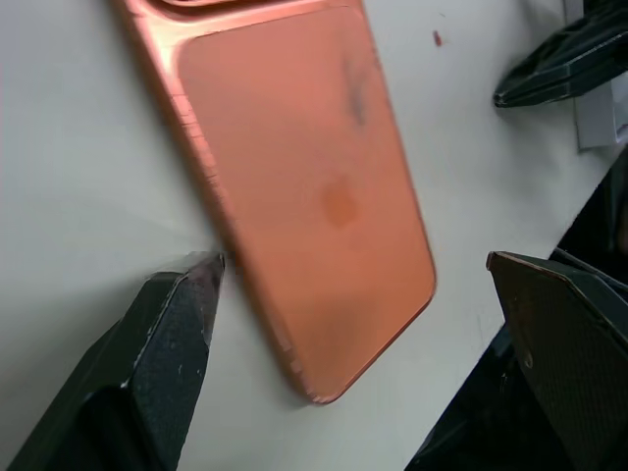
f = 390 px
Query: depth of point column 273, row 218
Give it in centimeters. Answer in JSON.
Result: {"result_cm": 10.1}
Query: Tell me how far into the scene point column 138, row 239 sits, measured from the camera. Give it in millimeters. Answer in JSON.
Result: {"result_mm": 90}
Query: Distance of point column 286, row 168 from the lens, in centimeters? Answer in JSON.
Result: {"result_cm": 10.3}
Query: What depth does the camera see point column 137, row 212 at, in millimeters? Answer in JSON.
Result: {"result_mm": 89}
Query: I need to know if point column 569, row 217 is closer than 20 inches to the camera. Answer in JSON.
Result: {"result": true}
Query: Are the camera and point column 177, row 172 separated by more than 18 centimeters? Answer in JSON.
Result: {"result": false}
